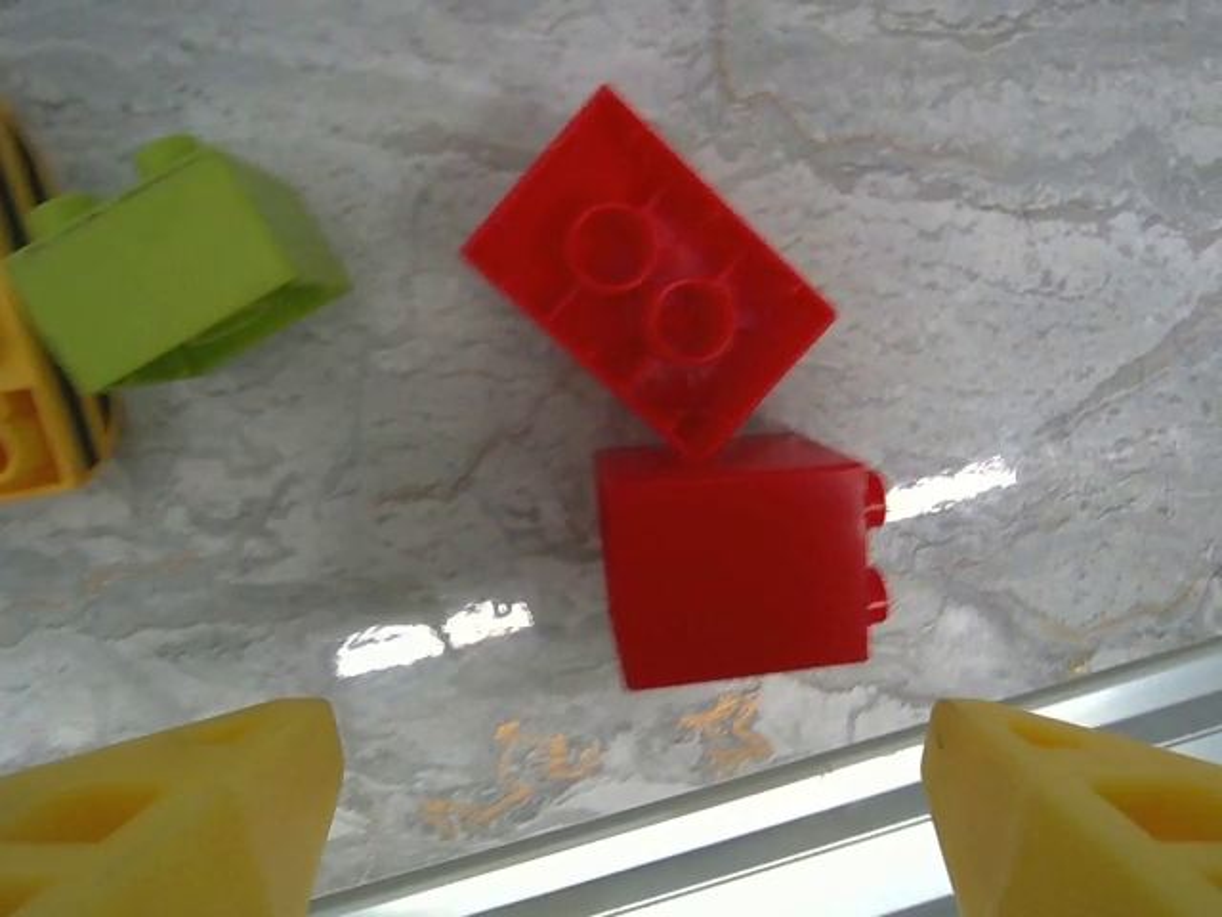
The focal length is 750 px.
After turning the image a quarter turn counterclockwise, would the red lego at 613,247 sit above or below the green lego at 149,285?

above

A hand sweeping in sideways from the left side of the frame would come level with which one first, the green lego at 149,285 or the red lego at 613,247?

the green lego

